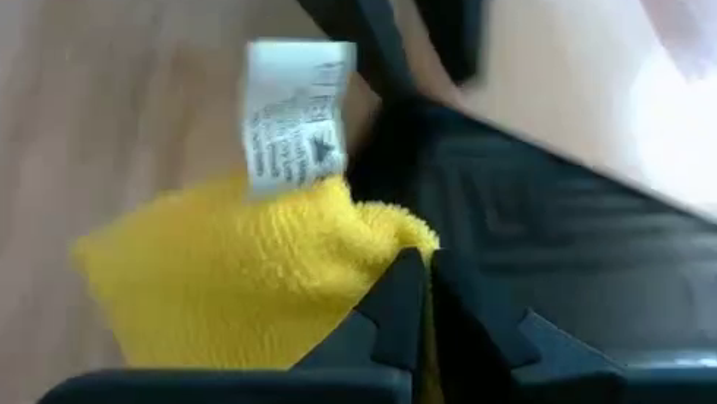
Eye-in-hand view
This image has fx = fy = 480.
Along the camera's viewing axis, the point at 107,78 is 5.6 in out.
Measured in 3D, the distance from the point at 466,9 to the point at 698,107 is 4.0 in.
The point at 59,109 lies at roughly 5.4 in from the camera.
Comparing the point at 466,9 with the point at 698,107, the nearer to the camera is the point at 466,9.
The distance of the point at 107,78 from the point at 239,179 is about 2.6 in.
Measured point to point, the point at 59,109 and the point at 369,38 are 3.5 in apart.
